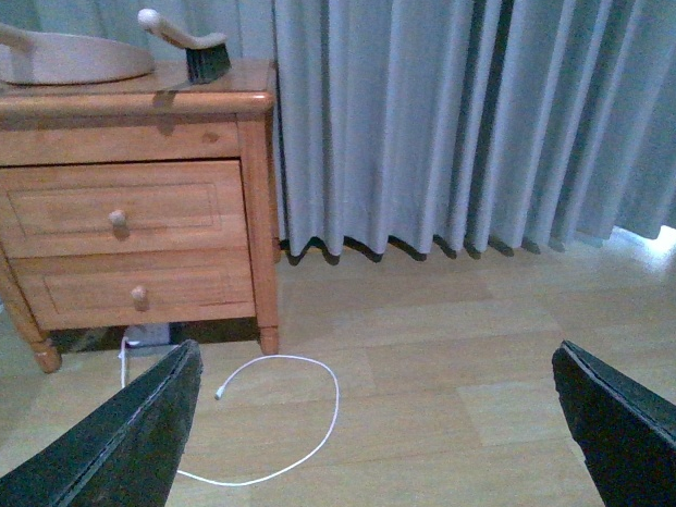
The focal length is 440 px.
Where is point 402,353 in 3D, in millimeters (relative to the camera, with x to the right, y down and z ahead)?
(138, 215, 931)

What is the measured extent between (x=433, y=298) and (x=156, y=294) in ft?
2.177

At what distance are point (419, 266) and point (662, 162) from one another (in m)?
0.650

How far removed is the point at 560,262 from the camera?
4.065 ft

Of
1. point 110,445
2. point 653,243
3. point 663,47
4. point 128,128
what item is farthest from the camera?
point 653,243

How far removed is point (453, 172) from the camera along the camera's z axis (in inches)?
40.68

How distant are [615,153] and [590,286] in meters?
0.349

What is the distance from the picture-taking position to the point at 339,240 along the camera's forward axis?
107.4 centimetres

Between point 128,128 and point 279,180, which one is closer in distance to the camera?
point 128,128

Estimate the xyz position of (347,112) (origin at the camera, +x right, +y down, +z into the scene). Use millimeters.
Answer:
(21, -305, 943)

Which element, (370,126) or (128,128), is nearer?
(128,128)

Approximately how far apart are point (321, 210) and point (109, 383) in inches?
22.61

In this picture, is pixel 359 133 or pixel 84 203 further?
pixel 359 133

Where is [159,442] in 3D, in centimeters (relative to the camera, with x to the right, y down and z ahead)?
(-3.4, 3.6, 8.1)

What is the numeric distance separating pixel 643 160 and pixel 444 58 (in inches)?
24.20

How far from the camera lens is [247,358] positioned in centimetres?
91.1

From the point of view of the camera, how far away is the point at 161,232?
70.0cm

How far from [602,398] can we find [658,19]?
1.119 m

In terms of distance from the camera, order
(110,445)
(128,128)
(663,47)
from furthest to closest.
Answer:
(663,47), (128,128), (110,445)

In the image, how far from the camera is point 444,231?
1117 millimetres

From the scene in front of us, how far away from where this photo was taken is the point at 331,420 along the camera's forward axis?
29.98 inches

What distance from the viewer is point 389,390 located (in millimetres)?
837

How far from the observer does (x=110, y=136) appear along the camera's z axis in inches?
24.40
